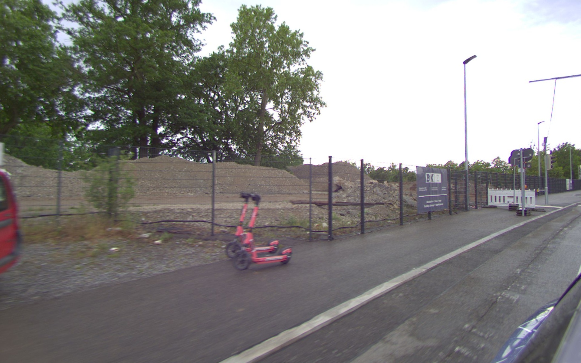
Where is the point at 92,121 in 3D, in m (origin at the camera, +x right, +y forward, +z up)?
(-23.10, 35.79, 6.52)

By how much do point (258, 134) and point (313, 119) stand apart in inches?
283

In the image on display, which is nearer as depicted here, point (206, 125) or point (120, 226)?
point (120, 226)

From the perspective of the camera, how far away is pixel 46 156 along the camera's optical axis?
5083 cm

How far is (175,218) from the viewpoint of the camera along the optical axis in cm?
889

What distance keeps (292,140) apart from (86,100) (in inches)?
939

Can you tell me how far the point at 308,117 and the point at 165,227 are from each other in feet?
89.7

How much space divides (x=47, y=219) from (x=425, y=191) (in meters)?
11.9

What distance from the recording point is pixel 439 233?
27.7ft

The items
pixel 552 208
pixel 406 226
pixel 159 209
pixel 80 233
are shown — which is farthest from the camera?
pixel 552 208

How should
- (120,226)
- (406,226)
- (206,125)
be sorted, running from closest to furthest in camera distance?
1. (120,226)
2. (406,226)
3. (206,125)

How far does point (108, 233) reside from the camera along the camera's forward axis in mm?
6761

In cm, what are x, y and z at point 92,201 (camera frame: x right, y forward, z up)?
(-499, 773, -58)

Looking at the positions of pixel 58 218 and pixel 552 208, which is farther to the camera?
pixel 552 208

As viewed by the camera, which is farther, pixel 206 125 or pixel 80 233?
pixel 206 125

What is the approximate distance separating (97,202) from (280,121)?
2757cm

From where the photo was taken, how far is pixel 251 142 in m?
40.4

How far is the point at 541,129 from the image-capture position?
34.6m

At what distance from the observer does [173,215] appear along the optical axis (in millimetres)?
8987

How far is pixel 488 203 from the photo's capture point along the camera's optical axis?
1824 centimetres

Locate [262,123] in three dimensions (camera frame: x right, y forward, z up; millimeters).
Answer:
(-2964, 36504, 6417)

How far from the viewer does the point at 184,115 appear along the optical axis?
30.9 m

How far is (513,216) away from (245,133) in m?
29.9
